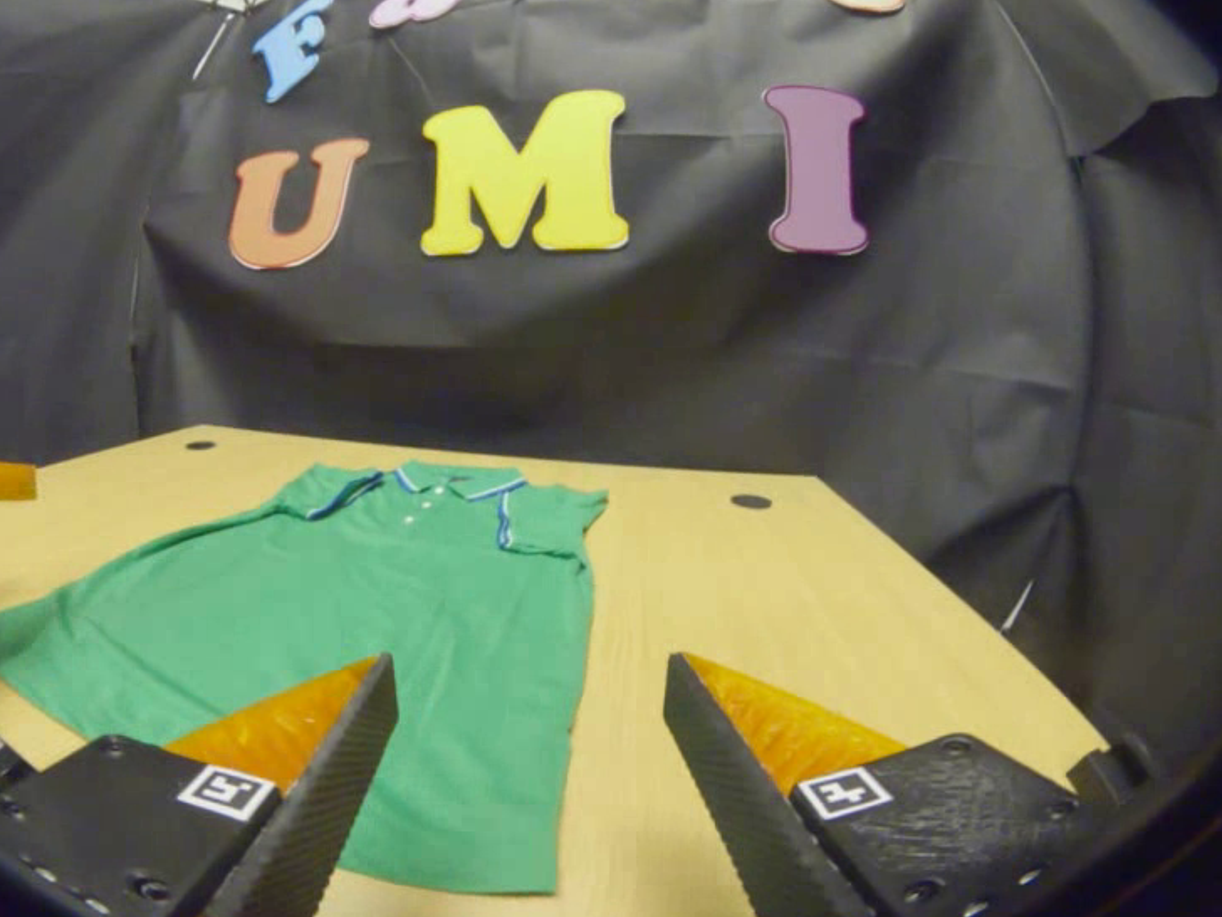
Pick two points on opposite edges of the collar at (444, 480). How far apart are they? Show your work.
Physical span ≈ 16.7 cm
Edges: (391, 476), (518, 487)
Span in pixels = √((518 - 391)² + (487 - 476)²) = 127 px
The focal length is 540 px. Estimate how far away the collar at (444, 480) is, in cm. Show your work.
Depth = focal length · physical span / span in pixels = 540 · 16.7 / 127 = 71.0 cm
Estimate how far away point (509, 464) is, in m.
0.801
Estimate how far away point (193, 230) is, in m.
0.911
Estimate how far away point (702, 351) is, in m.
0.768
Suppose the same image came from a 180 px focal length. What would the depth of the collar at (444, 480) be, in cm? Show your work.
Depth = focal length · physical span / span in pixels = 180 · 16.7 / 127 = 23.7 cm
